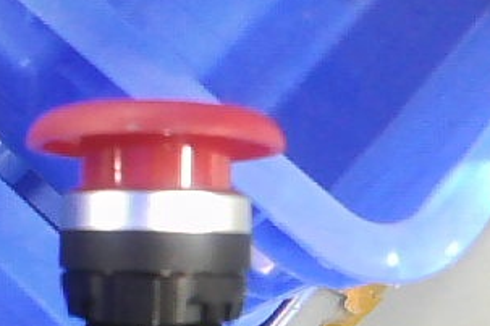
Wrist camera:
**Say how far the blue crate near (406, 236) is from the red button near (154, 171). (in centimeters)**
11.2 centimeters

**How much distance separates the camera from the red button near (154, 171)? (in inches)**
4.0 inches

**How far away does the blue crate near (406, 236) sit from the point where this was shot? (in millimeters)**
194 millimeters

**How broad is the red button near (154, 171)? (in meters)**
0.011 meters

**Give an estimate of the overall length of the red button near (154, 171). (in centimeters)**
3.5 centimeters

